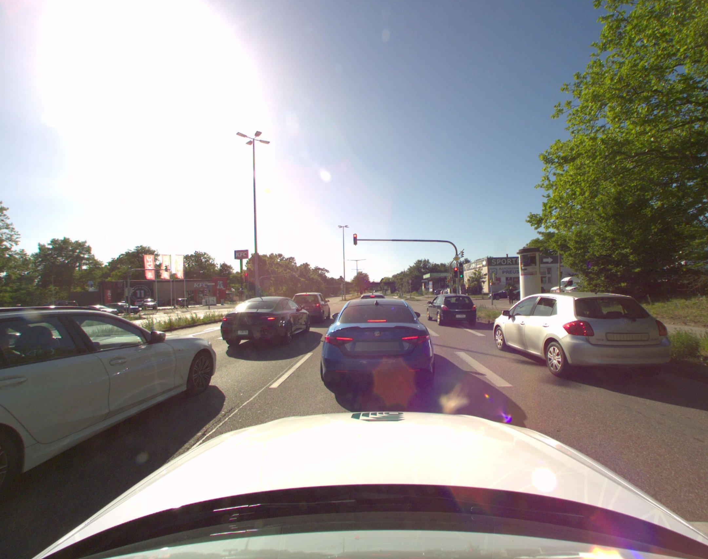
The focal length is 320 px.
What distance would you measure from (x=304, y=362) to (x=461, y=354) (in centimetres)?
371

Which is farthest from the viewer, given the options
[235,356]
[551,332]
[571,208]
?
[571,208]

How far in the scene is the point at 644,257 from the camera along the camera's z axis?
39.6ft

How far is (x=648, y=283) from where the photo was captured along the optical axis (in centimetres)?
1391

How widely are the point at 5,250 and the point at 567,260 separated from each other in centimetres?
3481

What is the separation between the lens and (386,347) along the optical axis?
4629 millimetres

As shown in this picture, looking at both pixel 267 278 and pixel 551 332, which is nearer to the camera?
pixel 551 332

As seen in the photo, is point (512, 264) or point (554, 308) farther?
point (512, 264)

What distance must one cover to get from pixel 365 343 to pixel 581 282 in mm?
16219

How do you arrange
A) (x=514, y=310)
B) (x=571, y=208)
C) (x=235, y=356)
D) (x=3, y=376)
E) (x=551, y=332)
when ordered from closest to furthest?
(x=3, y=376) → (x=551, y=332) → (x=514, y=310) → (x=235, y=356) → (x=571, y=208)

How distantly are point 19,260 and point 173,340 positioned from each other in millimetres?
28536

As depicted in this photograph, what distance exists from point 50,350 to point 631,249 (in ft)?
63.5

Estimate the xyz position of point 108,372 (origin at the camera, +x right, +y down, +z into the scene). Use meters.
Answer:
(-2.49, 0.94, 3.38)

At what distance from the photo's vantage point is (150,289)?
7055 cm

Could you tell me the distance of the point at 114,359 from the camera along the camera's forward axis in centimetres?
353

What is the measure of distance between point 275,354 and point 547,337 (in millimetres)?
6114

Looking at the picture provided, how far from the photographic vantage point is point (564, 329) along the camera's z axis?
5.20 m

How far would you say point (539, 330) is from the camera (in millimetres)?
6051

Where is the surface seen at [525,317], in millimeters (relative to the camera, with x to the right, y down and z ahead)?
(3793, 821, 6739)

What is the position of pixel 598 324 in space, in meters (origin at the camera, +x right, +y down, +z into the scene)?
(4.00, 0.72, 4.93)

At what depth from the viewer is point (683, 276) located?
1246cm

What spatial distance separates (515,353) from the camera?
7.47 m

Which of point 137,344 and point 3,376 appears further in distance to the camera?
point 137,344
